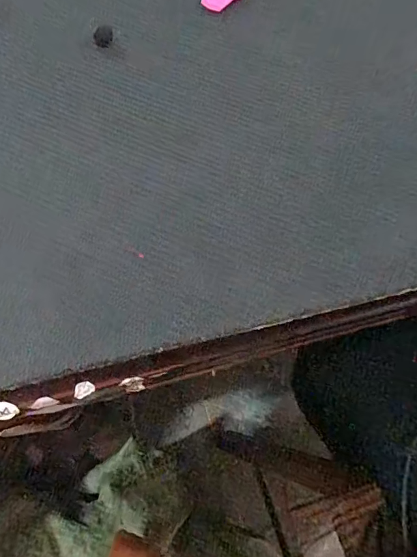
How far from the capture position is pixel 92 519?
604mm

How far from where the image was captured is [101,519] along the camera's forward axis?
59.4 centimetres

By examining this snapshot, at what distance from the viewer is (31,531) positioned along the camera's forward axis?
59.0 centimetres

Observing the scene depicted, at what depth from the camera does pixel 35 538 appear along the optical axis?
0.588 meters

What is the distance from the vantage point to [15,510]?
0.594 meters

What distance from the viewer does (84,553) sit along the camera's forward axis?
0.576m

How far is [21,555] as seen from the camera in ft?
1.883

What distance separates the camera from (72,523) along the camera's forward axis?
1.973ft

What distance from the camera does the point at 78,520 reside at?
2.002 ft
